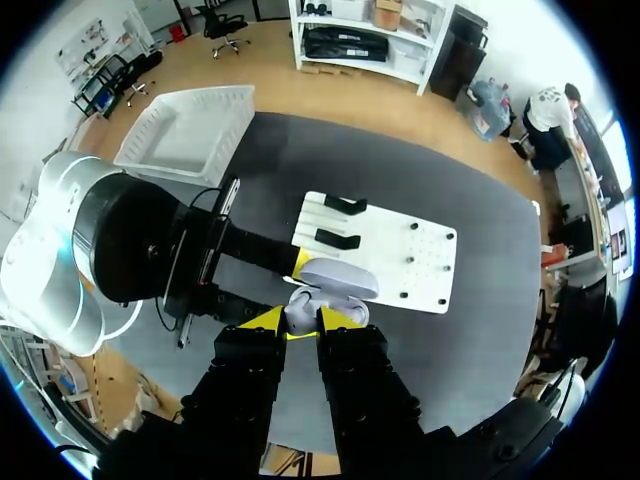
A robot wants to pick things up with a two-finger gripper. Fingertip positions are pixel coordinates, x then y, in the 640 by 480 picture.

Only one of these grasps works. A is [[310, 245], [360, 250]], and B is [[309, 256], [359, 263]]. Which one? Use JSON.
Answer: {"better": "A", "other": "misses"}

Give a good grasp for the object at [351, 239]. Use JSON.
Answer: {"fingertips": [[333, 255], [338, 229]]}

